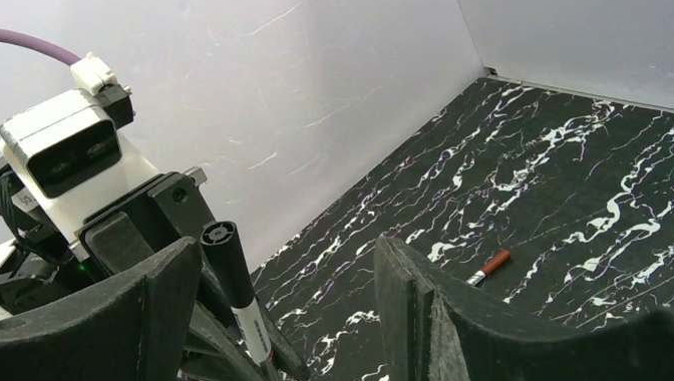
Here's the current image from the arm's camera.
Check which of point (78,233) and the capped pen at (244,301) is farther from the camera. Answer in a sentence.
Given point (78,233) and the capped pen at (244,301), the farther one from the lens is point (78,233).
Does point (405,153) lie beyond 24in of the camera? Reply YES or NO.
YES
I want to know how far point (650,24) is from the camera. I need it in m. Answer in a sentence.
Point (650,24) is at a depth of 0.581m.
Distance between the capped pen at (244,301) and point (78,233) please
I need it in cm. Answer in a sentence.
Between the capped pen at (244,301) and point (78,233), the distance is 10.3cm.
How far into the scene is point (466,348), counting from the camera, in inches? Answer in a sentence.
The range from the camera to point (466,348) is 2.5in.
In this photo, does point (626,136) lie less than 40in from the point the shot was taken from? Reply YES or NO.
YES
